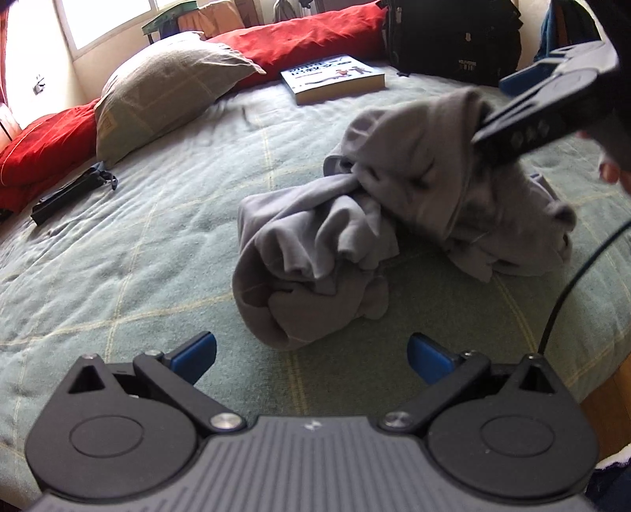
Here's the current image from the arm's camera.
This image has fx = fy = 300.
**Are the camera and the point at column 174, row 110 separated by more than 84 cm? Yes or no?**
no

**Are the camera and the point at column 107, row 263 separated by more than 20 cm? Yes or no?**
yes

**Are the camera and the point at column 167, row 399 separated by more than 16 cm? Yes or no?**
no

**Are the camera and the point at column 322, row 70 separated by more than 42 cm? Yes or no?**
yes

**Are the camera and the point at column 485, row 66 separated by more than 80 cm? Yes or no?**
no

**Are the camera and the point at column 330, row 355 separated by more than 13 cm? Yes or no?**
yes

